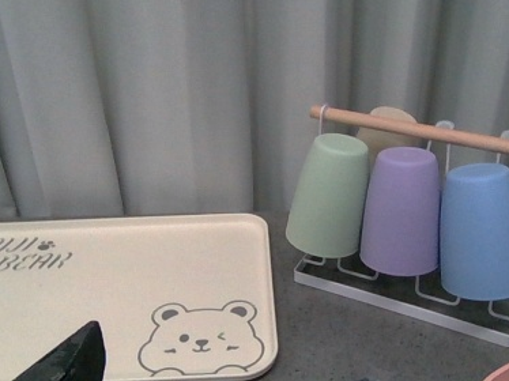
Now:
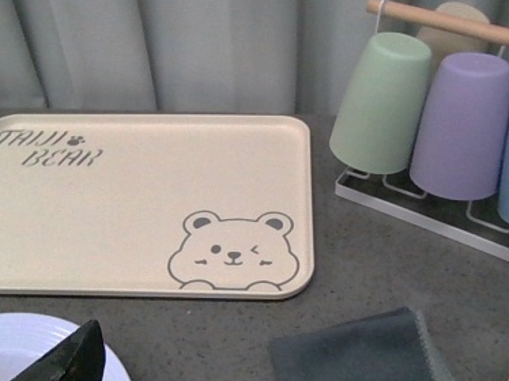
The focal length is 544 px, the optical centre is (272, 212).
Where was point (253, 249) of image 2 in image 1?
[220, 336]
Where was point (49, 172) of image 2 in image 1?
[20, 275]
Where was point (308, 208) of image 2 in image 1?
[270, 295]
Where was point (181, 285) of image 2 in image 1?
[152, 373]
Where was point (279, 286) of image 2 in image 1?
[246, 368]
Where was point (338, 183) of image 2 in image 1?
[296, 270]
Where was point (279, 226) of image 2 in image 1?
[243, 313]
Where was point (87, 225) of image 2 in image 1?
[58, 323]
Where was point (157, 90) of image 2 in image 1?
[123, 195]
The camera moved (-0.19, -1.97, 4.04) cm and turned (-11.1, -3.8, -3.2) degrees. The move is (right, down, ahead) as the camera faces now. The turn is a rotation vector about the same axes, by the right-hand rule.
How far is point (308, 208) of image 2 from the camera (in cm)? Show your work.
Match in image 1: (270, 295)
Lens distortion: small
Without the rotation = (270, 295) rotated by (11.1, 3.8, 3.2) degrees = (304, 190)
Disparity in y = 190 - 208 = -18 px
Pixels from centre = 190 - 212 = -22 px
Depth = (focal length * move down - pixels from centre * move ahead) / disparity = (544 * (-1.97) - (-22) * 4.04) / (-18) = (-1071.68 - (-88.88)) / (-18) = -982.8 / (-18) = 54.6 cm
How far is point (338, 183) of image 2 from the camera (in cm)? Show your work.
Match in image 1: (296, 270)
Lens distortion: small
Without the rotation = (296, 270) rotated by (11.1, 3.8, 3.2) degrees = (332, 167)
Disparity in y = 167 - 183 = -16 px
Pixels from centre = 167 - 212 = -45 px
Depth = (focal length * move down - pixels from centre * move ahead) / disparity = (544 * (-1.97) - (-45) * 4.04) / (-16) = (-1071.68 - (-181.8)) / (-16) = -889.88 / (-16) = 55.6 cm
